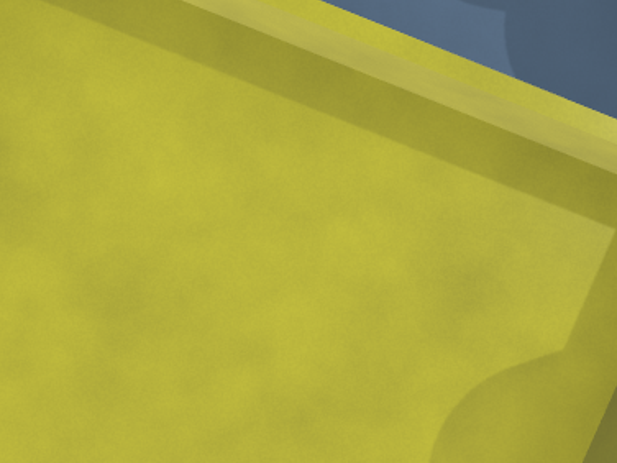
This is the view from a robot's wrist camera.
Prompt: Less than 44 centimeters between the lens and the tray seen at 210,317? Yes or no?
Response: Yes.

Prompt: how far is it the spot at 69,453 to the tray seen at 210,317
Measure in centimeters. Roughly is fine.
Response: 7 centimeters.

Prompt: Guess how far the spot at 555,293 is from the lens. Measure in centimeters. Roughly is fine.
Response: 25 centimeters.

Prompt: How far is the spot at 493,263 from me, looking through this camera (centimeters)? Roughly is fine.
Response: 25 centimeters.

